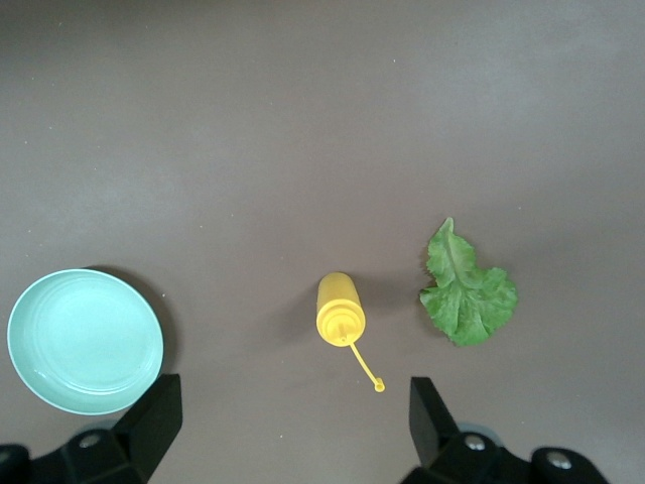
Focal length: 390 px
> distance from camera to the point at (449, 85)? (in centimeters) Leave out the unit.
47.9
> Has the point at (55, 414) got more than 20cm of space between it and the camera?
yes
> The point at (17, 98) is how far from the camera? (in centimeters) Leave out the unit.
47.8
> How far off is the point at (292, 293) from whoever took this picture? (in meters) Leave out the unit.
0.518
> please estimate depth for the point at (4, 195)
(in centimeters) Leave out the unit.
49.6
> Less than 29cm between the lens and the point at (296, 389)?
no
